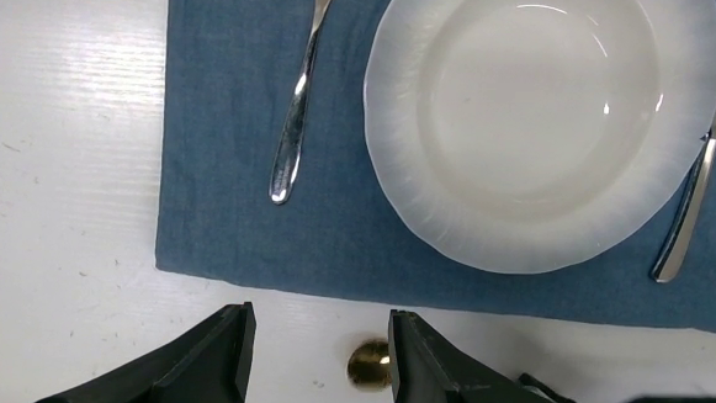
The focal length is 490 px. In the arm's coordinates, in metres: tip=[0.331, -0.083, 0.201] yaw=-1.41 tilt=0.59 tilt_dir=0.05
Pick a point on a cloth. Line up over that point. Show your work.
Cloth: at (335, 242)
Where the gripper would land: (309, 208)
Offset right in the image ~ 0.018 m
Offset up in the image ~ -0.023 m
Image right, in the arm's axes = (cos(yaw), sin(yaw)) = (cos(-1.41), sin(-1.41)) = (0.160, -0.987)
Image up, in the arm's axes = (-sin(yaw), cos(yaw)) = (0.987, 0.160)
Move = offset right * image right + offset up * image up = 0.018 * (0.160, -0.987) + (-0.023) * (0.987, 0.160) = (-0.020, -0.021) m
Goal = tip + move = (0.331, -0.083) + (-0.020, -0.021) = (0.311, -0.104) m
Distance to move = sqrt((-0.020)**2 + (-0.021)**2) = 0.029 m
Lined up before the move (within 0.02 m)? 0.029 >= 0.02, so no
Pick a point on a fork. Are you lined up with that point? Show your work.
Fork: at (290, 158)
Where the gripper would land: (309, 208)
Offset right in the image ~ -0.013 m
Offset up in the image ~ 0.033 m
Image right, in the arm's axes = (cos(yaw), sin(yaw)) = (cos(-1.41), sin(-1.41)) = (0.160, -0.987)
Image up, in the arm's axes = (-sin(yaw), cos(yaw)) = (0.987, 0.160)
Move = offset right * image right + offset up * image up = -0.013 * (0.160, -0.987) + 0.033 * (0.987, 0.160) = (0.030, 0.018) m
Goal = tip + move = (0.331, -0.083) + (0.030, 0.018) = (0.361, -0.065) m
Distance to move = sqrt(0.030**2 + 0.018**2) = 0.035 m
Lined up (within 0.02 m)? 0.035 >= 0.02, so no
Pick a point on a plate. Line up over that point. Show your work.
Plate: at (541, 96)
Where the gripper would land: (309, 208)
Offset right in the image ~ 0.147 m
Offset up in the image ~ 0.072 m
Image right, in the arm's axes = (cos(yaw), sin(yaw)) = (cos(-1.41), sin(-1.41)) = (0.160, -0.987)
Image up, in the arm's axes = (-sin(yaw), cos(yaw)) = (0.987, 0.160)
Move = offset right * image right + offset up * image up = 0.147 * (0.160, -0.987) + 0.072 * (0.987, 0.160) = (0.095, -0.134) m
Goal = tip + move = (0.331, -0.083) + (0.095, -0.134) = (0.426, -0.217) m
Distance to move = sqrt(0.095**2 + (-0.134)**2) = 0.164 m
Lined up before the move (within 0.02 m)? 0.164 >= 0.02, so no
